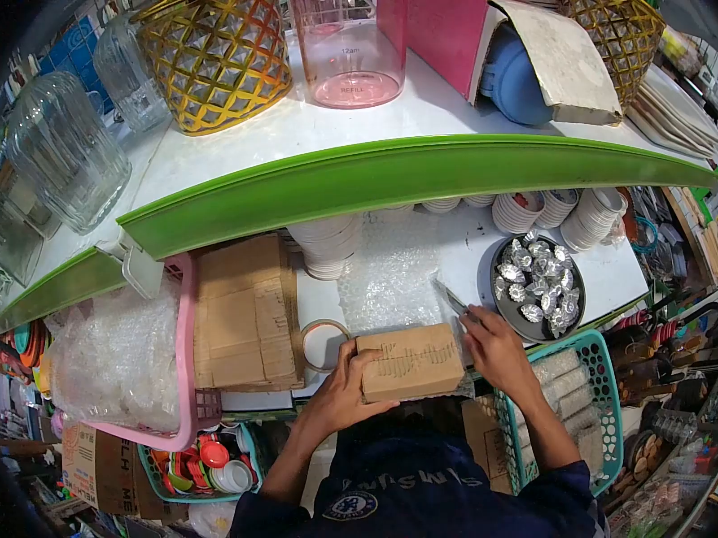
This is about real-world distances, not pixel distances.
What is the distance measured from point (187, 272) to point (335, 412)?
0.30 meters

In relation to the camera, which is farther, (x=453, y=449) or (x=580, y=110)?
(x=453, y=449)

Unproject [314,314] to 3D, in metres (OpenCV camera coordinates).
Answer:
(-0.076, 0.077, 0.460)

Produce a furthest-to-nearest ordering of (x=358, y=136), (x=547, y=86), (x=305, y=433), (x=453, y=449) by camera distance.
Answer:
(x=453, y=449) > (x=305, y=433) > (x=358, y=136) > (x=547, y=86)

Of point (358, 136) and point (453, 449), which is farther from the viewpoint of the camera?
point (453, 449)

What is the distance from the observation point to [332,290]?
0.48m

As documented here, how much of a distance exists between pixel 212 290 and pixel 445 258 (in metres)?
0.40

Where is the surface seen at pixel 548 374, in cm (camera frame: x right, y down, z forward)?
(45.1, 25.8, 51.0)

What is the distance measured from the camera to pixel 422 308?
445 millimetres

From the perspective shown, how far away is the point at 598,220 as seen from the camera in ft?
1.23

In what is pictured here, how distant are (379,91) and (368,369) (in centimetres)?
30.4

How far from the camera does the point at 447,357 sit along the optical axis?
32.9 cm

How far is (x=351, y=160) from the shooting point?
0.396 ft

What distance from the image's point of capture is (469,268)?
18.79 inches

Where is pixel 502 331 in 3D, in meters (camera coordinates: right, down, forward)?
(0.209, 0.093, 0.355)

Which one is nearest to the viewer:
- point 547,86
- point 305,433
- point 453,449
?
point 547,86

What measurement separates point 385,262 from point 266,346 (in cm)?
22.5

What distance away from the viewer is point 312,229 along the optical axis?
38.7cm

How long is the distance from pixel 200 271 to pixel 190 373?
6.47 inches

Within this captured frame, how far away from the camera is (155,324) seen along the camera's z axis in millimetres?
315

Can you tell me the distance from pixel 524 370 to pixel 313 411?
0.994ft

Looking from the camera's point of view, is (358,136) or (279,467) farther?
(279,467)

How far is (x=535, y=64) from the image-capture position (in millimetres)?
80
